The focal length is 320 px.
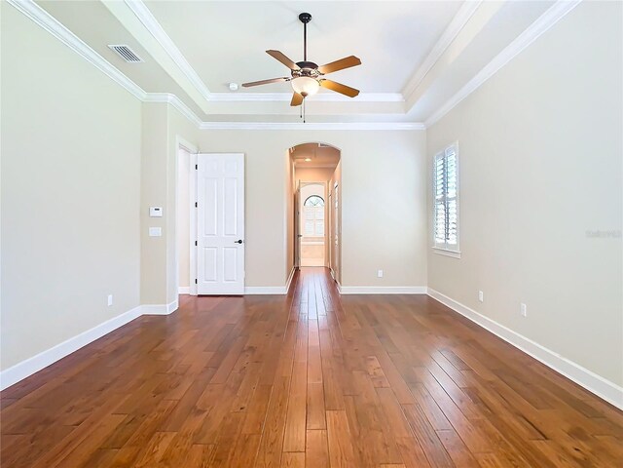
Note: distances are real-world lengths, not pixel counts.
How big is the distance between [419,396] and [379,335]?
1.26m

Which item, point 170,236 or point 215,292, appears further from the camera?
point 215,292

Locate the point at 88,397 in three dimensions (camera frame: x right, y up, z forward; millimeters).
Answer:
(-1547, -1129, 2232)

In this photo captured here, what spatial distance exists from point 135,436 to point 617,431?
2.72 metres

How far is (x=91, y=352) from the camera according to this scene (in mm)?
3059

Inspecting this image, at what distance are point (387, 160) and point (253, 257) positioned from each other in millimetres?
2939

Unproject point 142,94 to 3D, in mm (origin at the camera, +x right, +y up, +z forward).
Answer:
(-2234, 1848, 4266)

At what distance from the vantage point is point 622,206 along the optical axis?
2.09 metres

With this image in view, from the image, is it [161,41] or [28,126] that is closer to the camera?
[28,126]

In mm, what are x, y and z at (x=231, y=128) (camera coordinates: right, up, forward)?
(-1411, 1855, 5664)

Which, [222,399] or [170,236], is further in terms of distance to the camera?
[170,236]

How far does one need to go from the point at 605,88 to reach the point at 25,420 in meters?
4.31

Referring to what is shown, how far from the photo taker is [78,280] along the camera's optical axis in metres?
3.17

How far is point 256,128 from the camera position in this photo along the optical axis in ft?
18.6

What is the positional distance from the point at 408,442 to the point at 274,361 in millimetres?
1379

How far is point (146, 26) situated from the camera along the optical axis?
127 inches

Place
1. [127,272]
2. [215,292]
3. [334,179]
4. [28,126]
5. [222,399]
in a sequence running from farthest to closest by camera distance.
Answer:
[334,179]
[215,292]
[127,272]
[28,126]
[222,399]

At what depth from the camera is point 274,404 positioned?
6.98ft

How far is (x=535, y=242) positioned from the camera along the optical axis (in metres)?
2.93

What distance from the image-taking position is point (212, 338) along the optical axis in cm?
342

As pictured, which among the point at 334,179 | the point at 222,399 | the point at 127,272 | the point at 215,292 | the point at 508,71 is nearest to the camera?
the point at 222,399

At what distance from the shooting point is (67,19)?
272 centimetres

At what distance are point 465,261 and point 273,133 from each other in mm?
3748
